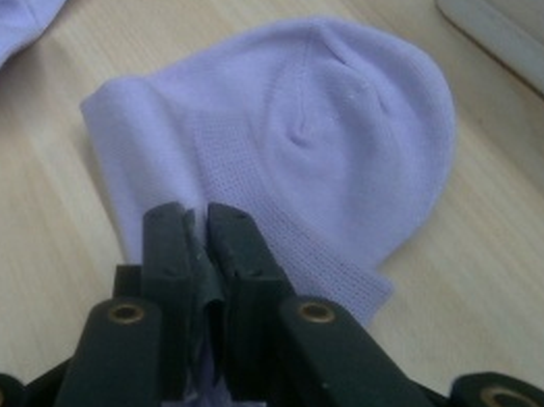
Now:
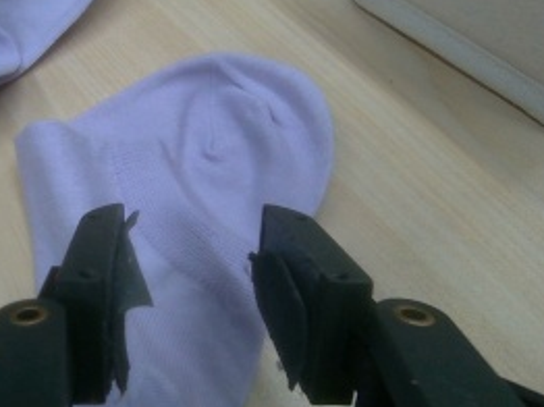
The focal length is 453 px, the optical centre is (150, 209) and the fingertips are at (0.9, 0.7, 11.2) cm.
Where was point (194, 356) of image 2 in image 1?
out of view
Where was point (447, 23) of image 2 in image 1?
out of view
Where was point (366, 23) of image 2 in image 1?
[454, 42]
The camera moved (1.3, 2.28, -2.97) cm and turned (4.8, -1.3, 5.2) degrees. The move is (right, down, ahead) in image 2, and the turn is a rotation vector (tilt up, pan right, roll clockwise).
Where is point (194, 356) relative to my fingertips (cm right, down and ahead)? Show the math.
In image 1: out of view, so can't triangulate
Depth by eye ~ 12.2 cm
Right of the camera = (x - centre x) * depth / focal length = (194 - 150) * 12.2 / 453 = 1.2 cm
Down from the camera = (y - centre y) * depth / focal length = (356 - 209) * 12.2 / 453 = 4.0 cm
From the fingertips = (right, down, depth) - fingertips = (1.2, 4.0, 12.2) - (0.9, 0.7, 11.2) = (0.3, 3.3, 1.0) cm
Would closing now pinch that exact spot? no
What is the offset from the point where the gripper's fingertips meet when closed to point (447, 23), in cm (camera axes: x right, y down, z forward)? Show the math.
In image 1: out of view, so can't triangulate
Depth by eye ~ 16.5 cm
Right of the camera = (x - centre x) * depth / focal length = (447 - 150) * 16.5 / 453 = 10.8 cm
Down from the camera = (y - centre y) * depth / focal length = (23 - 209) * 16.5 / 453 = -6.8 cm
From the fingertips = (right, down, depth) - fingertips = (10.8, -6.8, 16.5) - (0.9, 0.7, 11.2) = (9.9, -7.5, 5.3) cm
Would closing now pinch that exact spot? no
